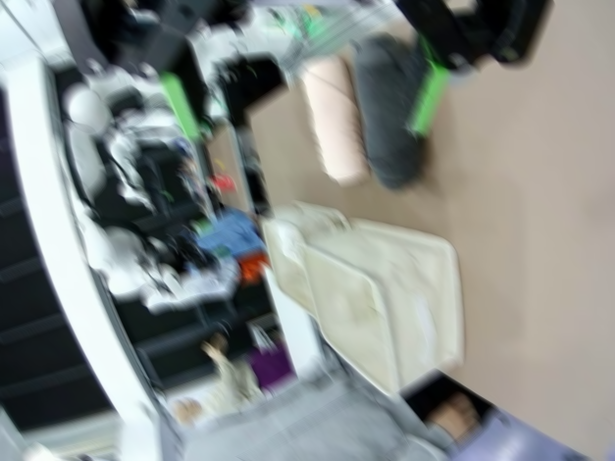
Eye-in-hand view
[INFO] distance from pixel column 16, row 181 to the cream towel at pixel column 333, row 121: 403.3 cm
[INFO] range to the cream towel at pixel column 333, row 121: 57.0 cm
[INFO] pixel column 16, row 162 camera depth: 290.5 cm
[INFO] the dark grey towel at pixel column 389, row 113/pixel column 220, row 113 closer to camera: the dark grey towel at pixel column 389, row 113
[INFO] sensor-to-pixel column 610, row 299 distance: 26.0 cm
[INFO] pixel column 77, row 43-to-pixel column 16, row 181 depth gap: 286.6 cm
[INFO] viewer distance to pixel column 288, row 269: 102.3 cm
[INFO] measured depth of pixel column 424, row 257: 47.8 cm
